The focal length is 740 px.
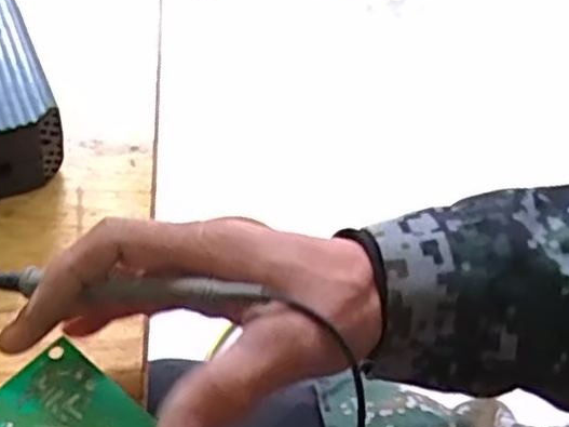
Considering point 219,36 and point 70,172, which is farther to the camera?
point 219,36

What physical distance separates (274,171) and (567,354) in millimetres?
1491

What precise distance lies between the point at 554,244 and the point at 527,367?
0.194 ft

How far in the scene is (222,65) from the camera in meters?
1.56

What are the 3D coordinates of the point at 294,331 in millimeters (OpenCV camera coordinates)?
(4, 46, 298)

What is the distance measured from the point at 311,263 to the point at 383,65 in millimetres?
1422

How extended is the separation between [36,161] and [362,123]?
1.41 m

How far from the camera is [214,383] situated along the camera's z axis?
0.28 metres

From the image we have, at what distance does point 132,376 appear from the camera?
1.253 ft

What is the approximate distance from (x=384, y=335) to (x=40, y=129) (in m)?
0.22

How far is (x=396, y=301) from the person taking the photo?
0.33 metres

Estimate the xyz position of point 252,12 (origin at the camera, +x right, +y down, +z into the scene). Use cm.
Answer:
(-6.6, -41.5, 150.1)

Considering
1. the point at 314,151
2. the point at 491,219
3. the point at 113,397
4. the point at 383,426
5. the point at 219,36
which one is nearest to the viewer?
the point at 113,397

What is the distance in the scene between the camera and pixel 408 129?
1860 millimetres

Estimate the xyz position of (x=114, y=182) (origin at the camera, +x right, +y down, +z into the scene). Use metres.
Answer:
(-0.105, -0.019, 0.453)

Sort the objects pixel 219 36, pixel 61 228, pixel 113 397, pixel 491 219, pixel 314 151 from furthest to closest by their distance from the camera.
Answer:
pixel 314 151 → pixel 219 36 → pixel 61 228 → pixel 491 219 → pixel 113 397

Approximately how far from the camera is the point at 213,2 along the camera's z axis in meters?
1.47

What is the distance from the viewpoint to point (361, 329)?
1.079 ft

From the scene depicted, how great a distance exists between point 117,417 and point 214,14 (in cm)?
127.6

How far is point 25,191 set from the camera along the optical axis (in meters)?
0.44

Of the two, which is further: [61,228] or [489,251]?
[61,228]

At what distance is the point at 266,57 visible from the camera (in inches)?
61.63

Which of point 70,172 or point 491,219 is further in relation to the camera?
point 70,172
